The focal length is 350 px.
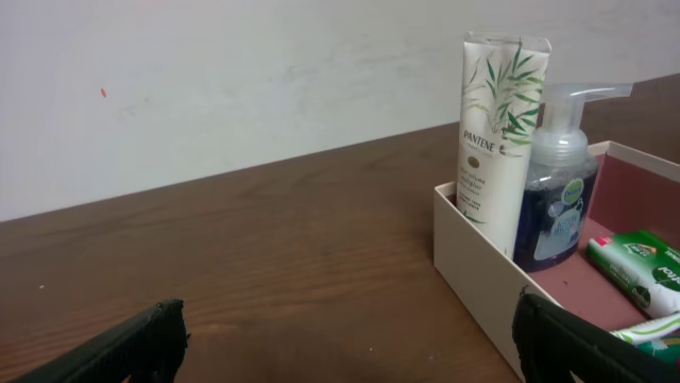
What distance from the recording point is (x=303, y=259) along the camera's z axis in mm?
385

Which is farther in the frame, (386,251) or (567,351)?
(386,251)

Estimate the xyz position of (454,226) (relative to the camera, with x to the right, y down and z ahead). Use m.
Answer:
(0.090, 0.027, 0.279)

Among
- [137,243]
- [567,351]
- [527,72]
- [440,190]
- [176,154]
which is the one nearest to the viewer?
[567,351]

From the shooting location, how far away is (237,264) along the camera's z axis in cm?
39.1

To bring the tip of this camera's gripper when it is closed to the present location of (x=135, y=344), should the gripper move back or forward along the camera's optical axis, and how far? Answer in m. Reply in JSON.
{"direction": "back", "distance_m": 0.022}

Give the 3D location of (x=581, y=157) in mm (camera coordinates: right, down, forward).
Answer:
(191, -28, 274)

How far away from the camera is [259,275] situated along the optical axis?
372 millimetres

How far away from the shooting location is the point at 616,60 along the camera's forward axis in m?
0.68

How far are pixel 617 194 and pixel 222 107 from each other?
0.53m

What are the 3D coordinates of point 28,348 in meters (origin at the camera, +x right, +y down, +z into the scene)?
(-0.299, 0.148, 0.325)

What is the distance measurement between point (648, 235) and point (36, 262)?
27.24 inches

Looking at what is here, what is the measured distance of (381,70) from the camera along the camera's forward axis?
58.6cm

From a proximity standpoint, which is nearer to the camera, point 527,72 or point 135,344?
point 135,344

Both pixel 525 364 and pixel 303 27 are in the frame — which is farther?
pixel 303 27

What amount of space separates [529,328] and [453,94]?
610 mm

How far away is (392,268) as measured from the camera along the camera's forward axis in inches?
13.91

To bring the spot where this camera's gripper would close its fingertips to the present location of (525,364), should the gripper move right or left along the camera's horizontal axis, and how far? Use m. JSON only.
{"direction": "right", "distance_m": 0.049}

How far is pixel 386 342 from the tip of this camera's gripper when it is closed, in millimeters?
210

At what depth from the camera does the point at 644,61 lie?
69.7 centimetres

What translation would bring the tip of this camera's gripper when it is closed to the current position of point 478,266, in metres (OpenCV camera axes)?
(0.102, 0.021, 0.161)

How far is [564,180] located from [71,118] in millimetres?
642

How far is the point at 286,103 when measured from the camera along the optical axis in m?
0.58

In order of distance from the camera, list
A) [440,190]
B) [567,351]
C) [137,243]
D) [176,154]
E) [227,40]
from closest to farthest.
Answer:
[567,351], [440,190], [137,243], [227,40], [176,154]

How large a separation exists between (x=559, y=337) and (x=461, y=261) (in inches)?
8.43

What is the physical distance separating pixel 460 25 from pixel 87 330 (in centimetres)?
66.0

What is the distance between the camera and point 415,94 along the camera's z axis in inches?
24.41
